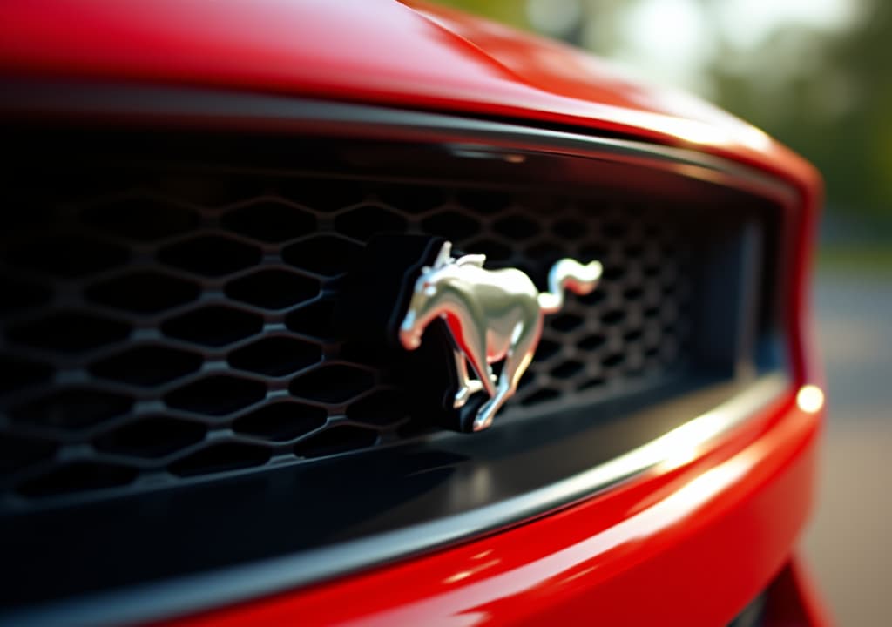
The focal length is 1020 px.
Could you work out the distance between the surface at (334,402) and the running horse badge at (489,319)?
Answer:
4.3 in
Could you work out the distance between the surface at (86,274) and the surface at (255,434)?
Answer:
5.3 in
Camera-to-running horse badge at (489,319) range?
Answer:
22.8 in
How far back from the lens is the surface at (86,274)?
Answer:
20.6 in
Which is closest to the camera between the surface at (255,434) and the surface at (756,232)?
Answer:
the surface at (255,434)
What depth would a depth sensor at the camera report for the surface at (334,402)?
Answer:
24.0 in
